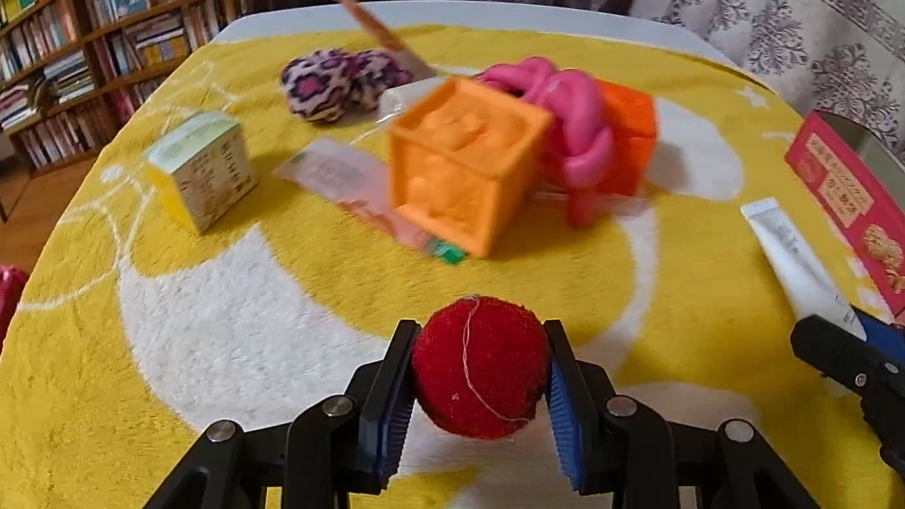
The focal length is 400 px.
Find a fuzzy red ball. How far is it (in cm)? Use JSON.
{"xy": [479, 368], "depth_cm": 9.0}
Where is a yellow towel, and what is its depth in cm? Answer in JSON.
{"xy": [249, 310], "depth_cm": 15.4}
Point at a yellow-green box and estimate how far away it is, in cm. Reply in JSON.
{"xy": [207, 168], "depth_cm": 16.8}
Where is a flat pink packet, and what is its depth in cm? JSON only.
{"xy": [345, 181], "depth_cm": 20.3}
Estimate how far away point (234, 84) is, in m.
0.293
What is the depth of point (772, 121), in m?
0.359
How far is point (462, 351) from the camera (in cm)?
9.2
